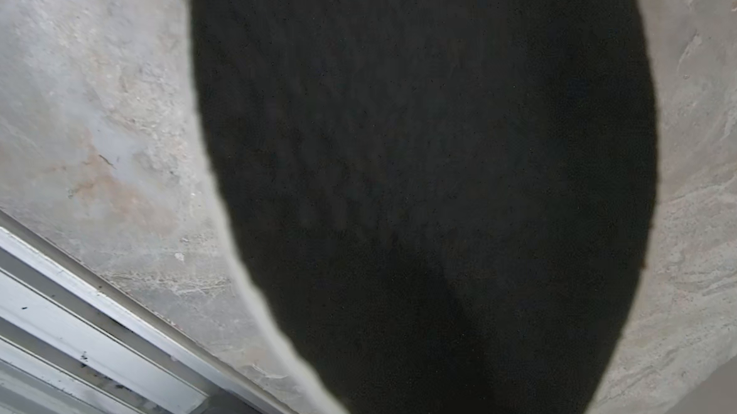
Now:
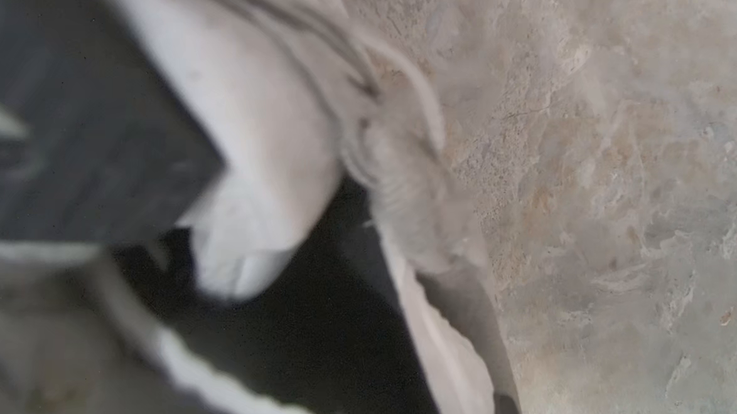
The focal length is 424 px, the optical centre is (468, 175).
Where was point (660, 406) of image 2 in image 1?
[672, 76]
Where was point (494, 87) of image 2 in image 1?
out of view
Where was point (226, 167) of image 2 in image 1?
out of view
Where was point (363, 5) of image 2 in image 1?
out of view
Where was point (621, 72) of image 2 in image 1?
out of view
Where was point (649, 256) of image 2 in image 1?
out of view
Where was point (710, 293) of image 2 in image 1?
out of view
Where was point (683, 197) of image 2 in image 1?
out of view
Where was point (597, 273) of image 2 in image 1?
out of view
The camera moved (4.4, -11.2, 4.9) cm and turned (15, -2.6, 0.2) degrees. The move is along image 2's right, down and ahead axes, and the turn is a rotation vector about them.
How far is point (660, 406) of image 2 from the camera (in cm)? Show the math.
Same point in image 1: (672, 76)
Lens distortion: small, but non-square pixels can throw off triangulation
Depth: about 24.5 cm
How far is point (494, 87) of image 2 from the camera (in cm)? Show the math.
Same point in image 1: out of view, so can't triangulate
Depth: about 19.4 cm
